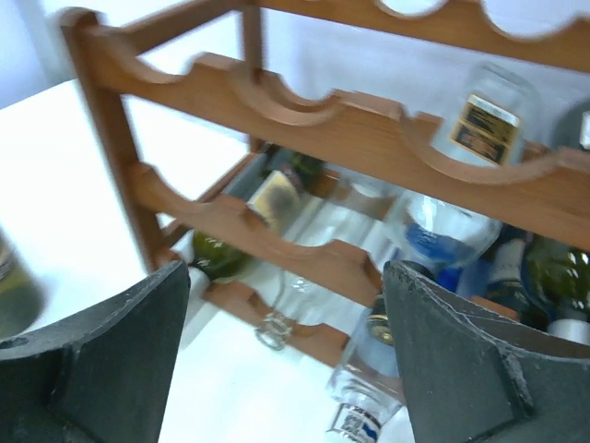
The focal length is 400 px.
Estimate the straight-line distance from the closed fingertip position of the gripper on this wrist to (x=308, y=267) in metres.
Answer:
0.139

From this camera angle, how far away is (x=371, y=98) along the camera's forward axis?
0.196 m

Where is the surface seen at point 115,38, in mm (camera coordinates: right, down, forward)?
(-116, -118, 254)

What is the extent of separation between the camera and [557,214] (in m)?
0.174

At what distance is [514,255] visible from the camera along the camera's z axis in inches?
14.17

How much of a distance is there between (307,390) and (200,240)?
17.5 centimetres

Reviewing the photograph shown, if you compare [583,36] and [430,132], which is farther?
[430,132]

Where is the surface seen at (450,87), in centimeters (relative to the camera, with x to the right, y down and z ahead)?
(16.6, -14.3, 42.7)

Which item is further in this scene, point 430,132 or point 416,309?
point 430,132

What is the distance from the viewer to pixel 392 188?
1.578 ft

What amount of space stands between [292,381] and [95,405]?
0.990 feet

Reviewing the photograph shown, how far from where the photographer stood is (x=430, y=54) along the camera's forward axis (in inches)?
16.52

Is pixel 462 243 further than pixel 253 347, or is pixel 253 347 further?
pixel 253 347

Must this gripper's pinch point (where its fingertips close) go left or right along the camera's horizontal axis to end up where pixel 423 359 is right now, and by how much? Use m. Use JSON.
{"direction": "right", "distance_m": 0.038}

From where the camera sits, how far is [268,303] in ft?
1.244

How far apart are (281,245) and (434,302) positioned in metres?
0.204

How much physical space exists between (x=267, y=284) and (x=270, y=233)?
10.6 centimetres

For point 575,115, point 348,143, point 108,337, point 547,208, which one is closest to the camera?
point 108,337

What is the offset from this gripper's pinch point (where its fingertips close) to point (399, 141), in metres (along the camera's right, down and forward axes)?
(0.054, -0.055, 0.041)

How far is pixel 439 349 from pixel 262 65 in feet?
1.402

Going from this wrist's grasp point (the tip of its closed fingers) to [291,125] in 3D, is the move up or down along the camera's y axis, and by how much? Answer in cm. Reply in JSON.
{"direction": "up", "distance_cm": 6.9}

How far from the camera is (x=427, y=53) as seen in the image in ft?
1.379

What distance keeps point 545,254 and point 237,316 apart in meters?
0.268

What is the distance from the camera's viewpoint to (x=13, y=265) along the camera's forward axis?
34.8cm

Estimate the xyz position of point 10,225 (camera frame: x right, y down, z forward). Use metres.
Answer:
(-0.350, 0.005, 0.482)

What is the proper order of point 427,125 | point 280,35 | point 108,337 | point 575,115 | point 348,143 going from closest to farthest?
point 108,337 < point 348,143 < point 575,115 < point 427,125 < point 280,35

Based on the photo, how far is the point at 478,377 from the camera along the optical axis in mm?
75
